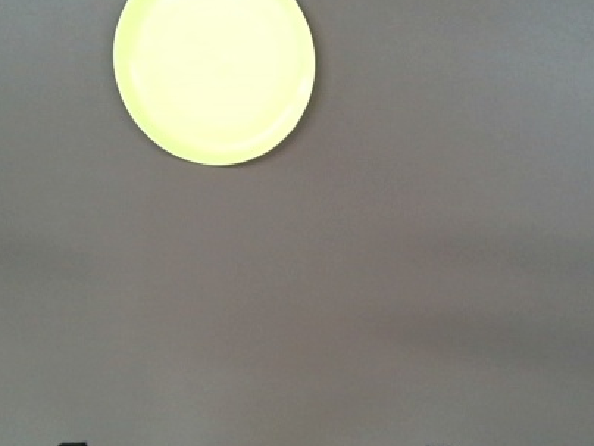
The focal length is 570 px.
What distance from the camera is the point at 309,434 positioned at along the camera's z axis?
0.653m

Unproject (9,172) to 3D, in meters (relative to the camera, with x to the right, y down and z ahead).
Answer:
(-0.291, -0.050, 0.579)

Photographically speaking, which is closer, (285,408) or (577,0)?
(577,0)

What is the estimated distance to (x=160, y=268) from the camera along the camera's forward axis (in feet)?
1.977

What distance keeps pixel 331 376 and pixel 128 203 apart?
28.9 centimetres

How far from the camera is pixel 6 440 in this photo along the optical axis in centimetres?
66.1

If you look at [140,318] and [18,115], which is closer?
[18,115]

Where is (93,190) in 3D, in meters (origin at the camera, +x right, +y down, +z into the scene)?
(-0.207, -0.033, 0.582)

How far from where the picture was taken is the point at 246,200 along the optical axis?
58.3 cm

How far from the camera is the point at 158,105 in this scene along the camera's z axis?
55.4 cm

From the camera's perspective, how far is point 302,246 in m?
0.594

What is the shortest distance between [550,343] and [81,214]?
523 millimetres

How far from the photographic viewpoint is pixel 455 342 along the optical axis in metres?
0.620

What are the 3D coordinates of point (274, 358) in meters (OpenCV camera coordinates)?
(-0.025, 0.151, 0.628)

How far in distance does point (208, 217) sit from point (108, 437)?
299 millimetres

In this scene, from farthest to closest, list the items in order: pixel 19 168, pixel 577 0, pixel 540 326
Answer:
pixel 540 326 → pixel 19 168 → pixel 577 0

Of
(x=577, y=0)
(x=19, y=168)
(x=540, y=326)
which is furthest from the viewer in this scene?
(x=540, y=326)

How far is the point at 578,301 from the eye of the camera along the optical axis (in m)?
0.606

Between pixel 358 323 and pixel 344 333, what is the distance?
0.019 meters

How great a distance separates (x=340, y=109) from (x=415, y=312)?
230 millimetres

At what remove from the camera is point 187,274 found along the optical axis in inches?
23.76

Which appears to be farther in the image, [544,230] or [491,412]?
[491,412]

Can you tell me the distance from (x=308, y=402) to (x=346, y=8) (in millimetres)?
419
